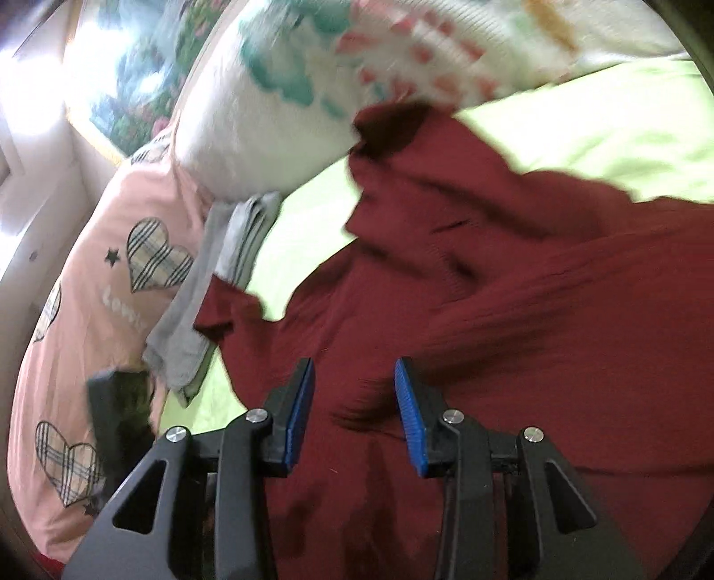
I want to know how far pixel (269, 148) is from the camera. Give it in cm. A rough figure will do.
46 cm

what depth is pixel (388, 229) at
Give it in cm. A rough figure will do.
26 cm

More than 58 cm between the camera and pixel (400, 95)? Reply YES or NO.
NO

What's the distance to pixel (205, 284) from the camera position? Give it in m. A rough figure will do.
0.57 m

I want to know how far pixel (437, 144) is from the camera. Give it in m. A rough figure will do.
0.28 m

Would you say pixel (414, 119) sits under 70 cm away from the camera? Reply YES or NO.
YES

